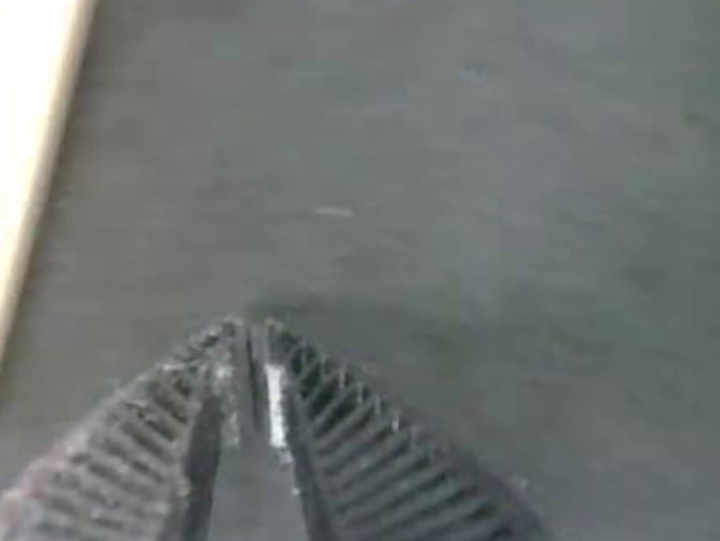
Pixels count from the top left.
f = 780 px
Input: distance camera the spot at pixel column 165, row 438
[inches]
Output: ~3.8 inches
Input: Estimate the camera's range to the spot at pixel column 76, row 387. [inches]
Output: ~4.9 inches
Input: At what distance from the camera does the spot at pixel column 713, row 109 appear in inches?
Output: ~4.9 inches
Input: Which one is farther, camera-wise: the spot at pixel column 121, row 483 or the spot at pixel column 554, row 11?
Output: The spot at pixel column 554, row 11
